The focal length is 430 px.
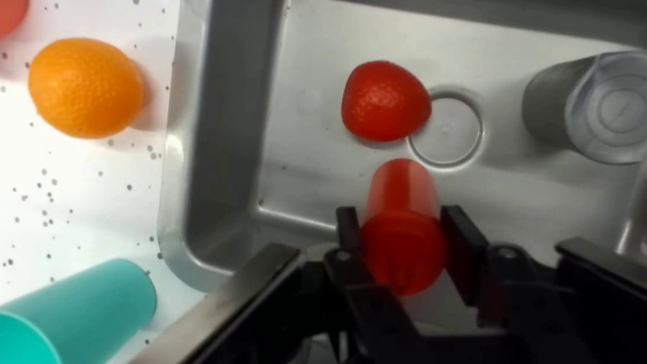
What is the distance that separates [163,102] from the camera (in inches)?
8.01

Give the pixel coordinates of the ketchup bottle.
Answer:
(404,210)

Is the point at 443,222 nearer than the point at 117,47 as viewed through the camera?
Yes

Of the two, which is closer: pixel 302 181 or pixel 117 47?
pixel 117 47

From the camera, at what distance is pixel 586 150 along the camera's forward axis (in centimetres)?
17.4

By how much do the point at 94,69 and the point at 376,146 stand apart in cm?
14.7

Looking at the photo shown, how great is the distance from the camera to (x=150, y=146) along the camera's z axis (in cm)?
21.0

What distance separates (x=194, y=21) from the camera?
0.624 feet

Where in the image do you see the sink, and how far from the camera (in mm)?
(176,169), 205 mm

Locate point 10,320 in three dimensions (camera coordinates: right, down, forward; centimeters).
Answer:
(-12.8, 5.7, 17.8)

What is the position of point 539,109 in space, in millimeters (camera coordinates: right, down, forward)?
(102, -34, 203)

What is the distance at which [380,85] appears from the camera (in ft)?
0.699

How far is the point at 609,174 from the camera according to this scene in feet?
0.745

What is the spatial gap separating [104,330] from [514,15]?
247 mm

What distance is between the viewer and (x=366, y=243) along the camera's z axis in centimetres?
15.2

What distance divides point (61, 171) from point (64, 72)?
0.075 meters

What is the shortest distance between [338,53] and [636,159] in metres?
0.154

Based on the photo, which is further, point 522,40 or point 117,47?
point 522,40

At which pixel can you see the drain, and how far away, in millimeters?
(449, 130), 243 millimeters

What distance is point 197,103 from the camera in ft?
0.650
